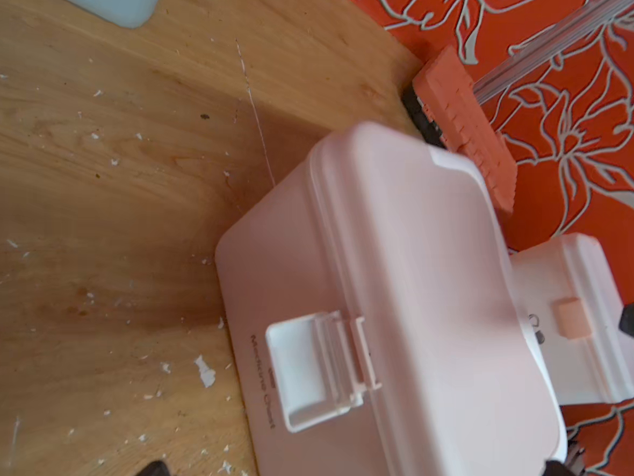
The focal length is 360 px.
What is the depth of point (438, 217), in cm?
20.8
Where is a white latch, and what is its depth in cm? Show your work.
Pixel: (318, 346)
Edges: (275, 379), (370, 357)
Size in the image = √((370 - 275)² + (379 - 357)²) = 98 px
Actual size ≈ 4.3 cm
Depth = focal length × actual size / size in the image = 360 × 4.3 / 98 = 15.8 cm
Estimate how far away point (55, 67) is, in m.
0.23
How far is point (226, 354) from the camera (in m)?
0.24
